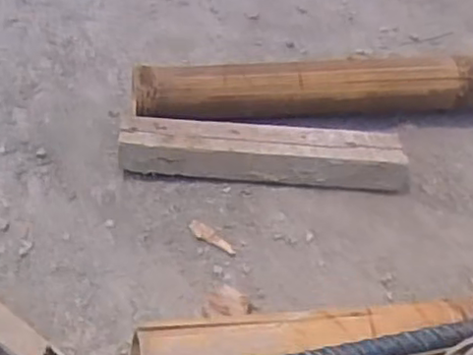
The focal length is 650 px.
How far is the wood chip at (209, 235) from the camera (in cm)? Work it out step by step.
Edges: (189, 227), (236, 251)
True size ≈ 5.0 cm
Size in the image = √((236 - 189)² + (251 - 227)²) = 53 px
Distance = focal length × true size / size in the image = 650 × 5.0 / 53 = 61.3 cm
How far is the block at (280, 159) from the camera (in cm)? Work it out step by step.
Edges: (118, 144), (408, 162)
True size ≈ 30.9 cm
Size in the image = √((408 - 118)² + (162 - 144)²) = 291 px
Distance = focal length × true size / size in the image = 650 × 30.9 / 291 = 69.0 cm
